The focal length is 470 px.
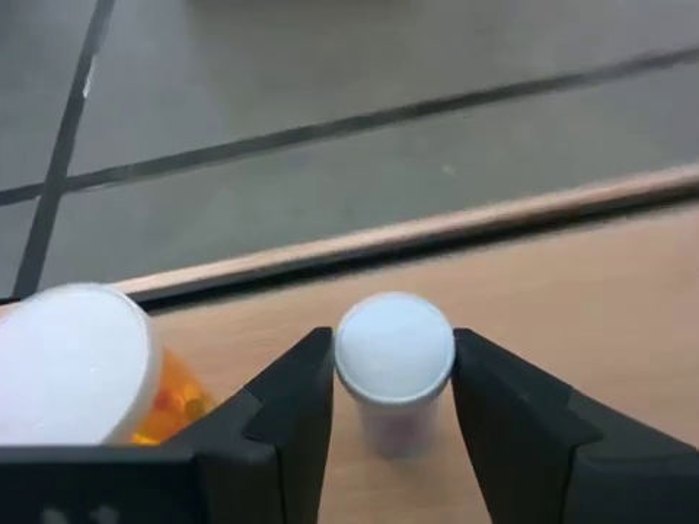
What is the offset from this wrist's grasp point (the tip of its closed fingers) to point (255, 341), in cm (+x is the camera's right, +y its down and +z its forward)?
(-4.5, 0.9, 6.5)

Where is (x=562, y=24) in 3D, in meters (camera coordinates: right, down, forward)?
(0.775, -0.864, 1.705)

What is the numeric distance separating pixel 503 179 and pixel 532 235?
1222mm

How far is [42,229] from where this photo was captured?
57.27 inches

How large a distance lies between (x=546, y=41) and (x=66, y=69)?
6.223 feet

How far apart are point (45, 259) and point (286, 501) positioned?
1589 mm

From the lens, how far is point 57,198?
152.3 cm

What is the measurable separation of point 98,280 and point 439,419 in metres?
1.375

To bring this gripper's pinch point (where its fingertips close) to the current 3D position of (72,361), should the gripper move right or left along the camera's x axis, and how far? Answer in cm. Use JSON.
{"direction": "left", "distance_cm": 7.0}

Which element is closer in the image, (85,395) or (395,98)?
(85,395)

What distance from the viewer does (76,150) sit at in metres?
1.656

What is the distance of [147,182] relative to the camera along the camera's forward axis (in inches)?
59.57

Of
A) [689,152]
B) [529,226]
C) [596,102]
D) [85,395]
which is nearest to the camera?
[85,395]

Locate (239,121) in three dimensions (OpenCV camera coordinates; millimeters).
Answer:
(-379, -484, 1629)

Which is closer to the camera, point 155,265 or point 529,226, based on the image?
point 529,226

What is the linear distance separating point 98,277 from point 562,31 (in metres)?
1.747

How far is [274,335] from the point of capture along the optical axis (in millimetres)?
175

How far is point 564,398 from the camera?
0.231ft

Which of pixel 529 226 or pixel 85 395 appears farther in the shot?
pixel 529 226

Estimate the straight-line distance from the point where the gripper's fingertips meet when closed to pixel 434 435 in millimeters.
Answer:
53

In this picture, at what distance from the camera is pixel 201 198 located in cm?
144.7

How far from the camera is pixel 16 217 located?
1.496 meters

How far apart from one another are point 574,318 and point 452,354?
8.9 centimetres

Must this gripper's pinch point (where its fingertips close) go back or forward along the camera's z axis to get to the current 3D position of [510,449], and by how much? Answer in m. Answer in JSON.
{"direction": "back", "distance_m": 0.035}

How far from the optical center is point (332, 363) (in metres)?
0.096

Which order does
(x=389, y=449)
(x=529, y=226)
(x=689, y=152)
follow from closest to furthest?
(x=389, y=449)
(x=529, y=226)
(x=689, y=152)

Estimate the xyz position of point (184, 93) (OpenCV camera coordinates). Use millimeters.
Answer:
(-617, -627, 1760)
